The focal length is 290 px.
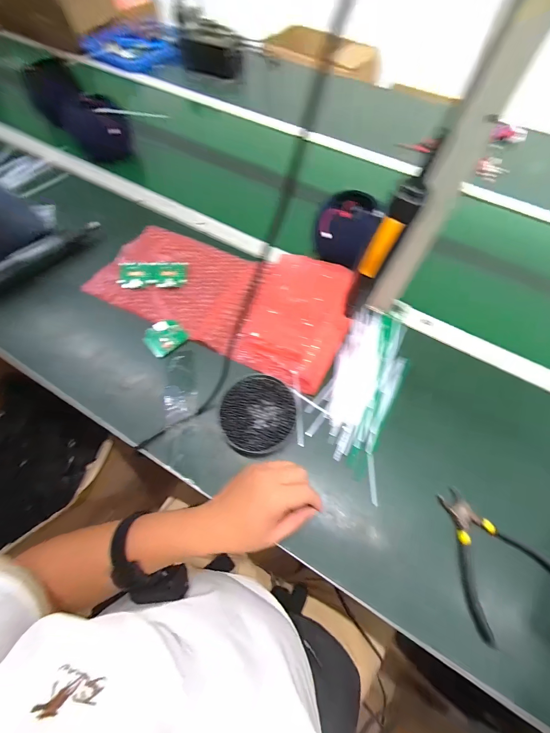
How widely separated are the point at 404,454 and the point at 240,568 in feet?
1.086

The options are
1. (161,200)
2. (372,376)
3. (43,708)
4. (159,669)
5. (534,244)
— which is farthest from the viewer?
(534,244)

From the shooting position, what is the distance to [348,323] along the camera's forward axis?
19.60 inches

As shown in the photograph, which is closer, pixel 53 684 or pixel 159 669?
pixel 53 684

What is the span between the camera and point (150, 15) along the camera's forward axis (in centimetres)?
100.0

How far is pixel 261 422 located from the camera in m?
0.414

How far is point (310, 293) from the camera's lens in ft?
1.637

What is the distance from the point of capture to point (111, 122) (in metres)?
0.657

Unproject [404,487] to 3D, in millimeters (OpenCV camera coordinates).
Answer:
(217, 202, 492)

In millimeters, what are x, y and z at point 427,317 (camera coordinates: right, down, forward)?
(267, -86, 515)

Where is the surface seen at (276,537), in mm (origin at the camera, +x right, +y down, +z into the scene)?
(1, 195, 336)

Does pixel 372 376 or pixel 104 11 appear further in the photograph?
pixel 104 11

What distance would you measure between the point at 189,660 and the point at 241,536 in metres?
0.107

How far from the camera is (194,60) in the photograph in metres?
1.008

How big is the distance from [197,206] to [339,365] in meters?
0.793

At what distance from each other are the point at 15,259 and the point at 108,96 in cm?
65.8

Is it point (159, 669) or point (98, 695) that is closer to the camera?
point (98, 695)

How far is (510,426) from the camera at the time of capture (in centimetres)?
43.8

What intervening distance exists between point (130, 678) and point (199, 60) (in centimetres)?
151.7

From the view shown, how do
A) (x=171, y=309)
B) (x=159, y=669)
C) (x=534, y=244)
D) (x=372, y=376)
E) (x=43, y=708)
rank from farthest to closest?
(x=534, y=244) > (x=171, y=309) > (x=372, y=376) > (x=159, y=669) > (x=43, y=708)

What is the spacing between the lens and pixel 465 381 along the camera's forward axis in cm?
47.8

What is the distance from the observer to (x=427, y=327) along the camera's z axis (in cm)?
50.6

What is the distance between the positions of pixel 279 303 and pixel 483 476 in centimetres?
41.3
